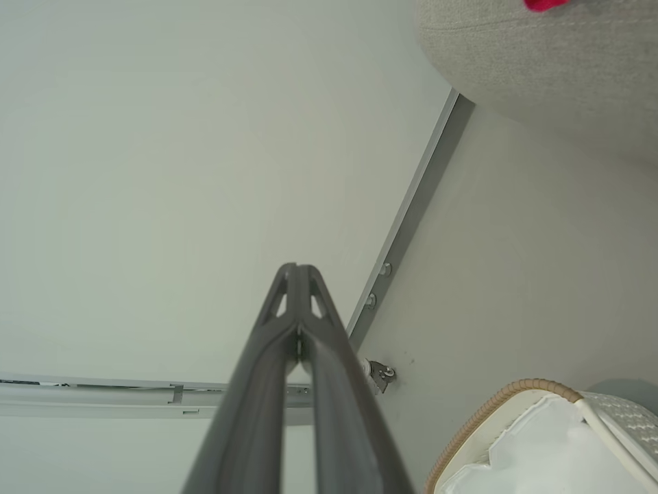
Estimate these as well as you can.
Operator: What is the depth value of the surface at [336, 132]? A rough figure will do.
Robot: Approx. 63 cm.
Operator: How far away does the surface at [544, 217] sit from the point where this was shot? A rough figure will do.
Robot: Approx. 54 cm.
Operator: I'd like the distance from the camera to the surface at [415, 441]. A rough figure will do.
Robot: Approx. 72 cm.
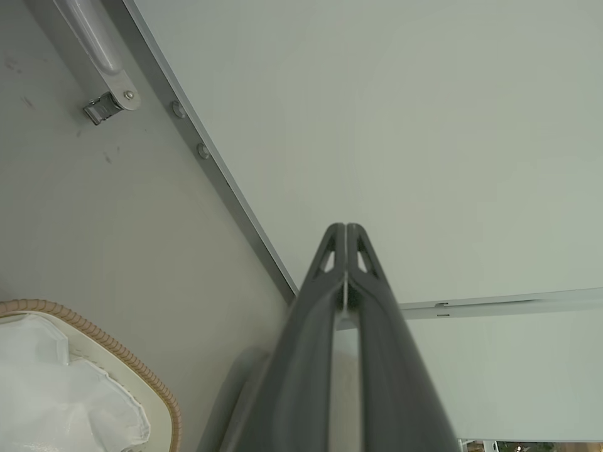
Operator: What is the depth value of the surface at [534, 276]? A rough figure will do.
Robot: Approx. 68 cm.
Operator: How far away does the surface at [551, 107] sit from the point where this was shot? A rough figure will do.
Robot: Approx. 44 cm.
Operator: I'd like the distance from the camera to the surface at [595, 17]. A rough figure will do.
Robot: Approx. 35 cm.
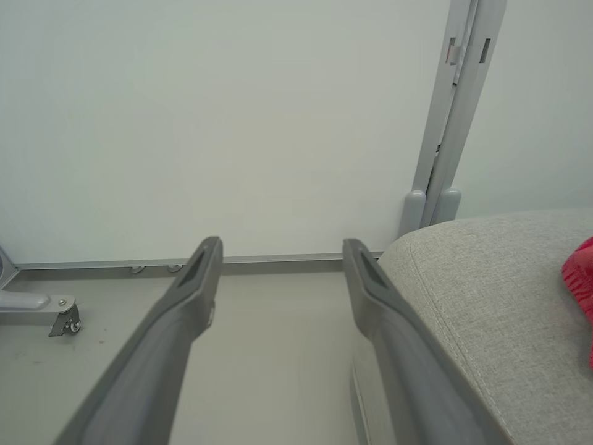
Operator: What is the depth value of the surface at [104, 150]? A rough figure will do.
Robot: Approx. 53 cm.
Operator: How far away does the surface at [525, 75] sit from the point where this was shot? A rough figure will do.
Robot: Approx. 50 cm.
Operator: I'd like the distance from the camera to the surface at [80, 33]. A rough figure will do.
Robot: Approx. 42 cm.
